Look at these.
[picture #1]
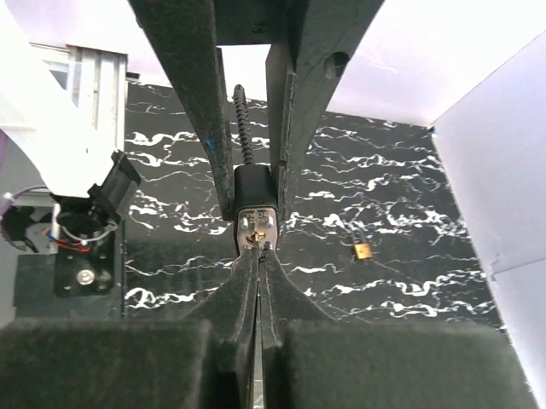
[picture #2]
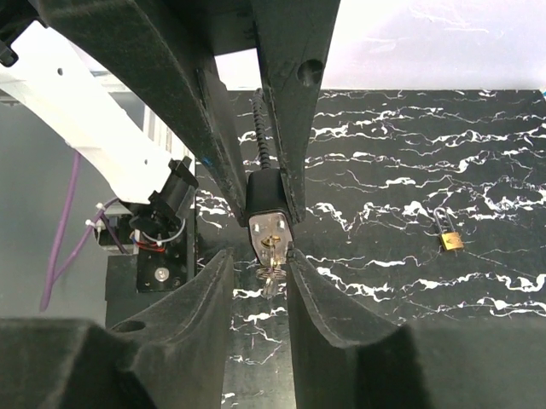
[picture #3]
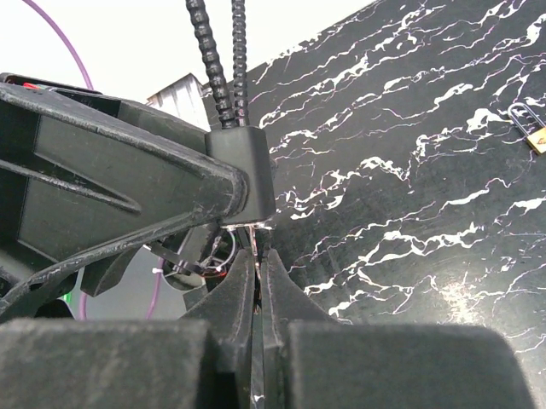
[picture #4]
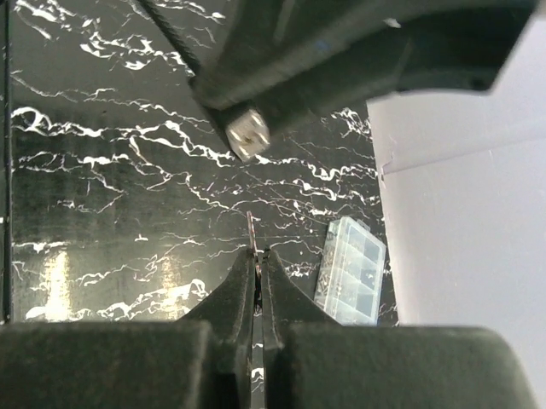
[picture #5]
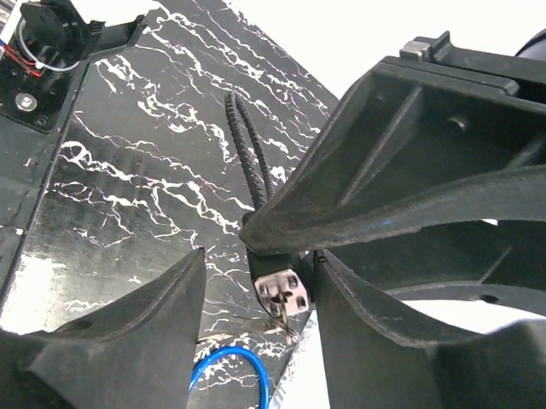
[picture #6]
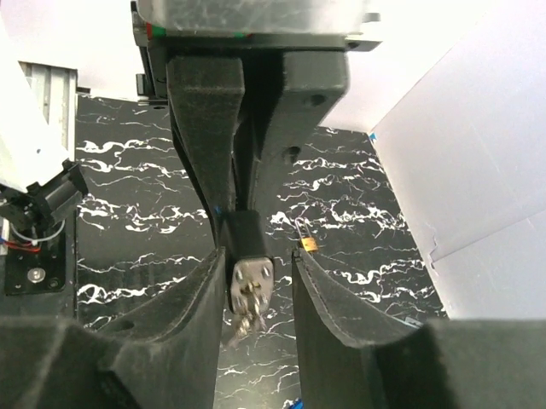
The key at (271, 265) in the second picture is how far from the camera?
around 160 millimetres
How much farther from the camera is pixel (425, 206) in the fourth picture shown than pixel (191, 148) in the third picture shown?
645 millimetres
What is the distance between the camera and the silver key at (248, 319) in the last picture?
around 145 millimetres
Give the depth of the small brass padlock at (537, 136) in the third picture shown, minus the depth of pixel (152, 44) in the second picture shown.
366 millimetres
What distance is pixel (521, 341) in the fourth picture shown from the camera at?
around 662 millimetres
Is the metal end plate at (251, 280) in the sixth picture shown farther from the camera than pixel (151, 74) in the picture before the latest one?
nope
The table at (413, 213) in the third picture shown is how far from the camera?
around 486 millimetres
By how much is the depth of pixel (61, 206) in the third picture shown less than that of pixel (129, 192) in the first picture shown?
290 millimetres
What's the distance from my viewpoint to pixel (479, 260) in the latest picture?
around 757 millimetres
